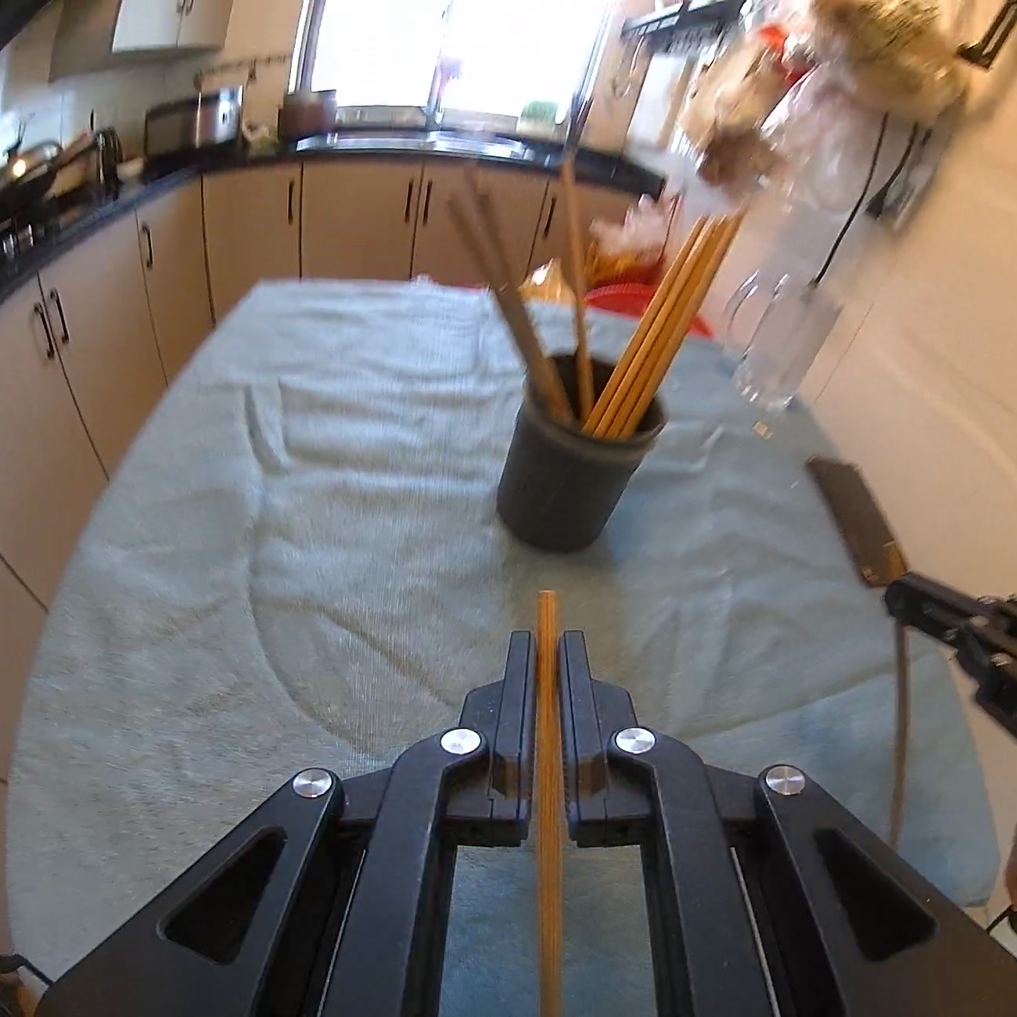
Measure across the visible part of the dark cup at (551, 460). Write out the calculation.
True span ≈ 7.0 cm
Endpoints: (509, 449), (627, 481)
Span in the image = sqrt((627 - 509)^2 + (481 - 449)^2) = 122 px
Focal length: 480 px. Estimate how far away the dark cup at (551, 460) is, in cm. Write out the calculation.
Depth = focal length * true span / span in the image = 480 * 7.0 / 122 = 27.5 cm
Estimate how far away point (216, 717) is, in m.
0.183
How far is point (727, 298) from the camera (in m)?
0.906
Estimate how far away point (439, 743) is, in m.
0.078
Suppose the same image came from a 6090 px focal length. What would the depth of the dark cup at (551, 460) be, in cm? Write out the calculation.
Depth = focal length * true span / span in the image = 6090 * 7.0 / 122 = 349.4 cm
